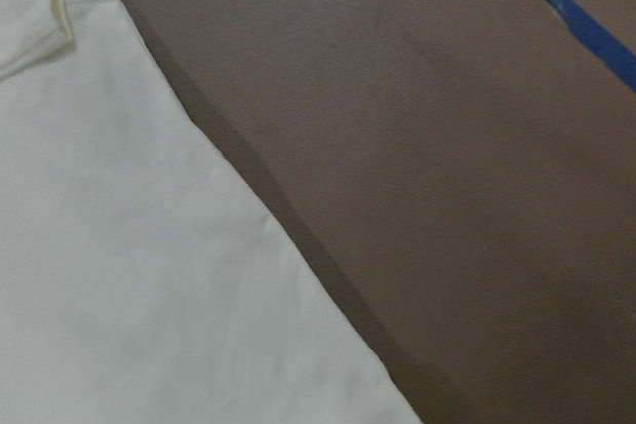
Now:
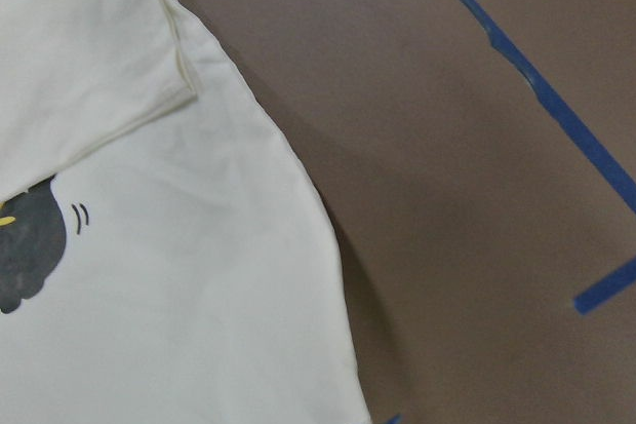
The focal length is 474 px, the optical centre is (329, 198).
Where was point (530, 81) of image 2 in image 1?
[558, 9]
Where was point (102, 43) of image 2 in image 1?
out of view
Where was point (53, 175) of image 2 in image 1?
out of view
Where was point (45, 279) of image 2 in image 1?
out of view
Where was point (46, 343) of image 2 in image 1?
out of view
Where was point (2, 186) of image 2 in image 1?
out of view
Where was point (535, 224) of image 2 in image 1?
[581, 204]
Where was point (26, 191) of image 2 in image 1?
out of view
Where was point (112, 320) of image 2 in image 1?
out of view
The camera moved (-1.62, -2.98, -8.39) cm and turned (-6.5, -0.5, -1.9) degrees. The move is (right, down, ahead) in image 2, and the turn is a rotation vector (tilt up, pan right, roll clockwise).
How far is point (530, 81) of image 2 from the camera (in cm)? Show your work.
In image 1: (558, 9)
Lens distortion: small
Corrected for the turn = (558, 9) rotated by (6.5, 0.5, 1.9) degrees = (583, -49)
Parallax in y = -49 - 81 = -130 px
Pixels from centre = -49 - 198 = -247 px
Depth = (focal length * move down - pixels from centre * move ahead) / parallax = (474 * (-2.98) - (-247) * (-8.39)) / (-130) = (-1412.52 - 2072.33) / (-130) = -3484.85 / (-130) = 26.8 cm
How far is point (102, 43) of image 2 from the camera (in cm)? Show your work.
In image 1: out of view, so can't triangulate
Depth by eye ≈ 34.4 cm
